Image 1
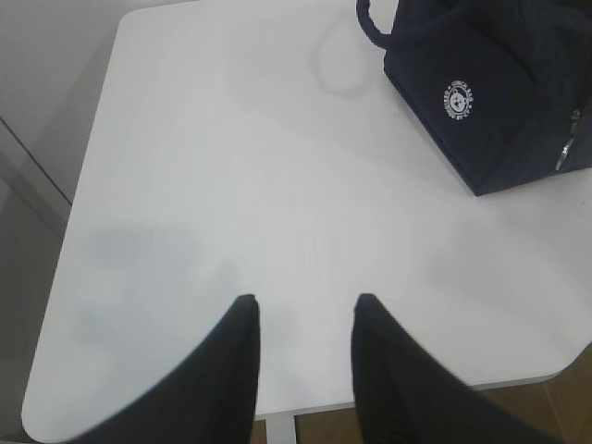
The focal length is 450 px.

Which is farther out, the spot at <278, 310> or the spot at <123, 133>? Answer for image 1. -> The spot at <123, 133> is further.
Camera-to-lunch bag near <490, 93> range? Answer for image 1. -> Maybe 14.7 inches.
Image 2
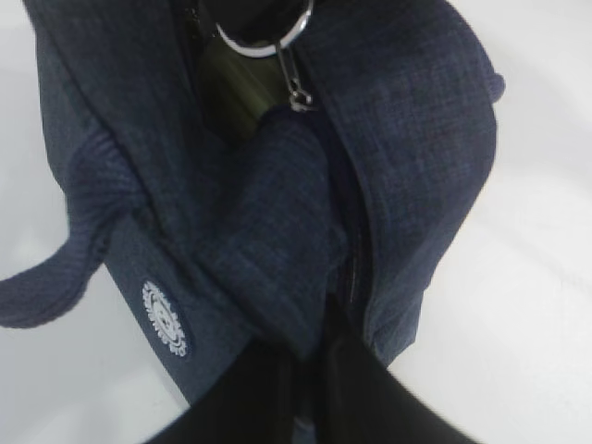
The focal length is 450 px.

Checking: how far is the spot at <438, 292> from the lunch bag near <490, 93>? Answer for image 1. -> About 6.6 inches, straight-line.
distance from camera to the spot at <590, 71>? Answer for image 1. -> Roughly 12.5 inches from the viewpoint.
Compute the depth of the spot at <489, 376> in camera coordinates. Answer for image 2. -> The depth is 10.8 inches.
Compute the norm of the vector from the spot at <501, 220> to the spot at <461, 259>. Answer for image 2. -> Around 1.8 inches.
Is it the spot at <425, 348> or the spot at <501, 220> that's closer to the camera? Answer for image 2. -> The spot at <425, 348> is nearer.
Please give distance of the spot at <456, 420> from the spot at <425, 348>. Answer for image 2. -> I get 1.6 inches.
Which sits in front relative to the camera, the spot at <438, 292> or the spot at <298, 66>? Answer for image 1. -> The spot at <438, 292> is in front.
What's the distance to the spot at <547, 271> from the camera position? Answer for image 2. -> The camera is 12.1 inches from the spot at <547, 271>.
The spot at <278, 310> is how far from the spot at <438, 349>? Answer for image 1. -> Roughly 5.1 inches in a straight line.
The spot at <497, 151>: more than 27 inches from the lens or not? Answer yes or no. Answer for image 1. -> no
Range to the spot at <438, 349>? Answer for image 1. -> That's 13.6 inches.
